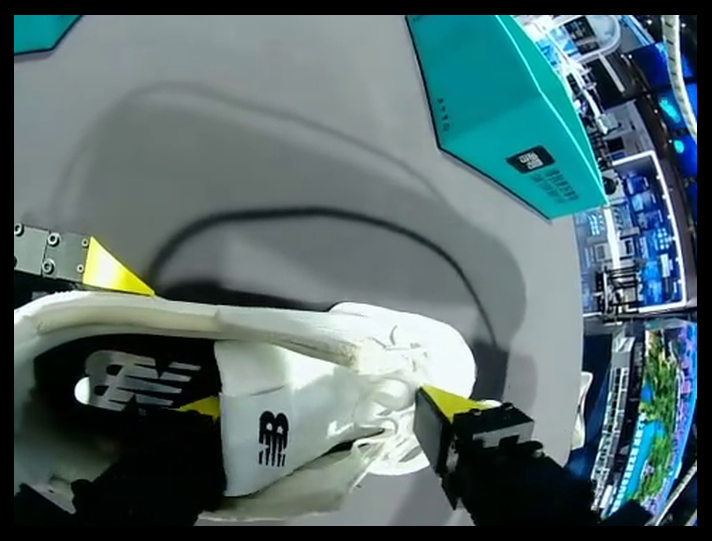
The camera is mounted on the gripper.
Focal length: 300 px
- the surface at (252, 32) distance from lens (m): 0.204
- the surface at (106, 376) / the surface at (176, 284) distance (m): 0.074
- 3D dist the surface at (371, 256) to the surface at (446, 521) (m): 0.324
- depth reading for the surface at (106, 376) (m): 0.090
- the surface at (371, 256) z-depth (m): 0.237
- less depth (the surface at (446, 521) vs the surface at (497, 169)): surface at (446, 521)
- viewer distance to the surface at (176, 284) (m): 0.154
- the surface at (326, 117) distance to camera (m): 0.234
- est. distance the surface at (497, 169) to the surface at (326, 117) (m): 0.243
